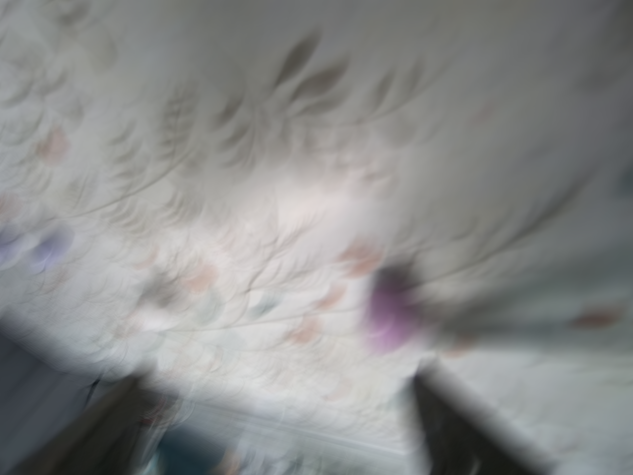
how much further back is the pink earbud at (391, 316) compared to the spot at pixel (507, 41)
3.7 cm
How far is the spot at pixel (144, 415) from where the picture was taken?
8.5 cm
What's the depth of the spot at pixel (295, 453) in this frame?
28.6 cm
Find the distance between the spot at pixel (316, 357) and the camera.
14.4 cm
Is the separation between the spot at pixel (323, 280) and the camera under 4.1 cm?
Nope
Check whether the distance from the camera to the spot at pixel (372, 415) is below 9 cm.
Nope
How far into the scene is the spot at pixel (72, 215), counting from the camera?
12.6 cm
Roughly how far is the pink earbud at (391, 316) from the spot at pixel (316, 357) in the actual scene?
7.2 cm
